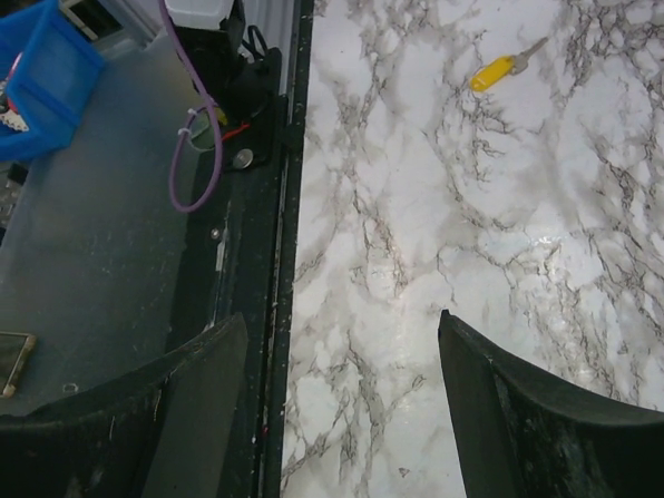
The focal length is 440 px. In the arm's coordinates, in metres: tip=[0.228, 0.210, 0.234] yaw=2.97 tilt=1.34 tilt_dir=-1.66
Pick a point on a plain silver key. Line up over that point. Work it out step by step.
Plain silver key: at (520, 60)
Where the gripper would land: (453, 413)
Gap right in the picture ≈ 0.106 m
Gap up in the picture ≈ 0.337 m
Picture right, in the arm's axes = (cos(yaw), sin(yaw)) = (cos(2.97), sin(2.97)) = (-0.985, 0.171)
Picture up, in the arm's axes = (-sin(yaw), cos(yaw)) = (-0.171, -0.985)
Move = gap right × picture right + gap up × picture up = 0.106 × (-0.985, 0.171) + 0.337 × (-0.171, -0.985) = (-0.162, -0.314) m
Target = tip + move = (0.228, 0.210) + (-0.162, -0.314) = (0.066, -0.104) m
Length of the move = √((-0.162)² + (-0.314)²) = 0.353 m
Already lined up (within 0.02 m)? 0.353 ≥ 0.02, so no
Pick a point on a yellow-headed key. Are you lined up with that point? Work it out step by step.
Yellow-headed key: at (498, 69)
Where the gripper would land: (453, 413)
Gap right in the picture ≈ 0.083 m
Gap up in the picture ≈ 0.332 m
Picture right, in the arm's axes = (cos(yaw), sin(yaw)) = (cos(2.97), sin(2.97)) = (-0.985, 0.171)
Picture up, in the arm's axes = (-sin(yaw), cos(yaw)) = (-0.171, -0.985)
Move = gap right × picture right + gap up × picture up = 0.083 × (-0.985, 0.171) + 0.332 × (-0.171, -0.985) = (-0.139, -0.313) m
Target = tip + move = (0.228, 0.210) + (-0.139, -0.313) = (0.089, -0.103) m
Length of the move = √((-0.139)² + (-0.313)²) = 0.342 m
Lined up (within 0.02 m)? 0.342 ≥ 0.02, so no
